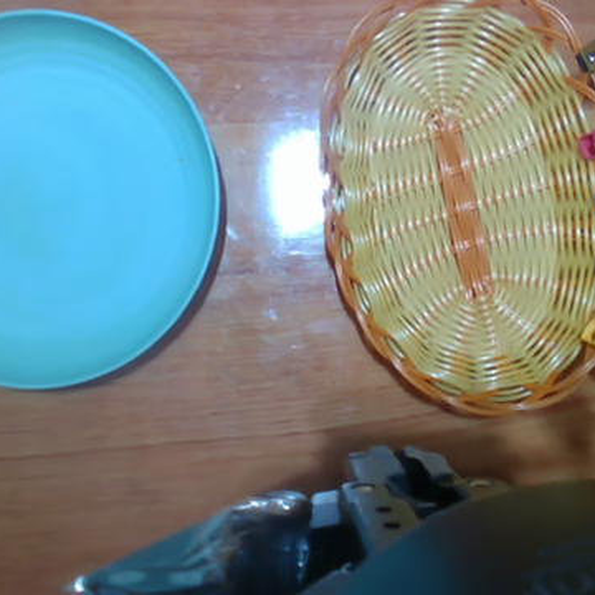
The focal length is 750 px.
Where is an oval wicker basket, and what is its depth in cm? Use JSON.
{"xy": [466, 233], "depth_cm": 40.7}
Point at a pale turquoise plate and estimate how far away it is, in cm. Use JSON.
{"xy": [37, 174], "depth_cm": 42.3}
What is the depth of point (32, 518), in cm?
42.8
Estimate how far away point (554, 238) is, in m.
0.402
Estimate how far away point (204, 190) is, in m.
0.406
